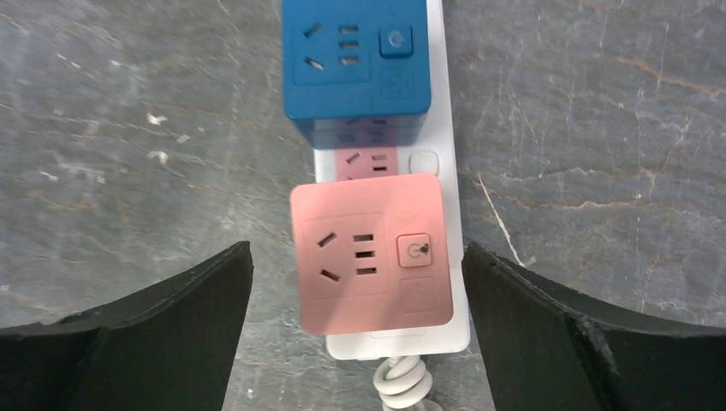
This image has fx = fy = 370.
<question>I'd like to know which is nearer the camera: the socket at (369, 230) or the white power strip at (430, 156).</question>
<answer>socket</answer>
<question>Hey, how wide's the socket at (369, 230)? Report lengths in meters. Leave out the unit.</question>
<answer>0.058</answer>
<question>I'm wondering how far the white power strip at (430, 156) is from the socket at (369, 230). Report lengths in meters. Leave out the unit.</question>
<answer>0.079</answer>
